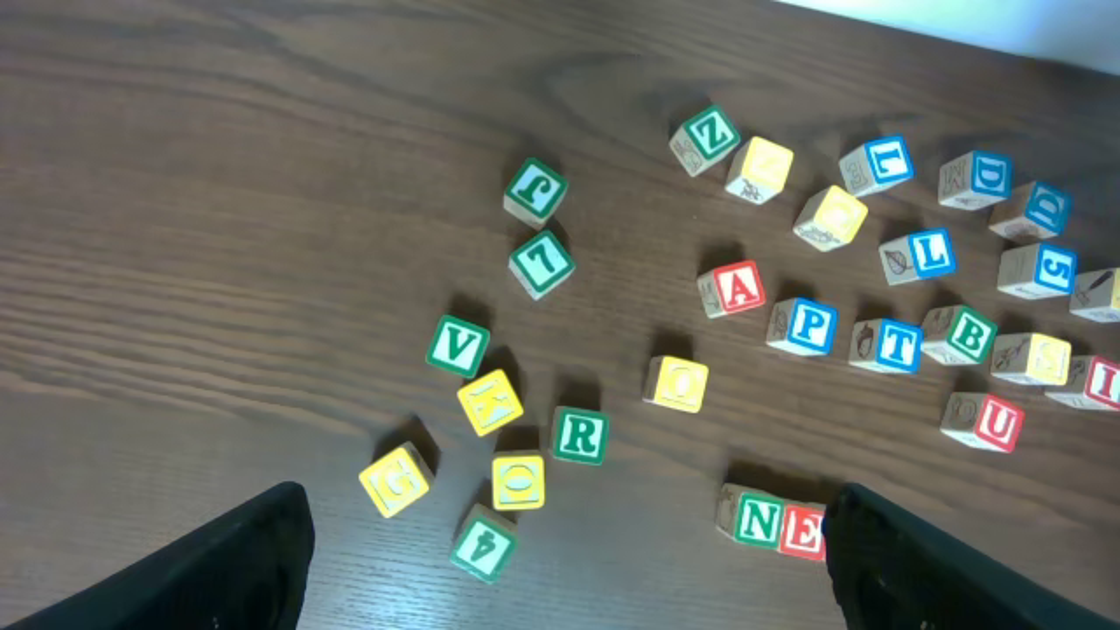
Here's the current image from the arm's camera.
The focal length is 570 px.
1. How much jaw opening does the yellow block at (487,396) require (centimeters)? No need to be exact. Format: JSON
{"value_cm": 3}
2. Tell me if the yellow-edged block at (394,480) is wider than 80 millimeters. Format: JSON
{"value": false}
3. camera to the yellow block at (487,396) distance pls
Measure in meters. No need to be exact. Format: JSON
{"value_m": 0.33}
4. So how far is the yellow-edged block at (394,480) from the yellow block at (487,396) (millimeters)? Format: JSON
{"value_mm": 70}
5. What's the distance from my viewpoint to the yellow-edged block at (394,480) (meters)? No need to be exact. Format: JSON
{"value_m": 0.32}
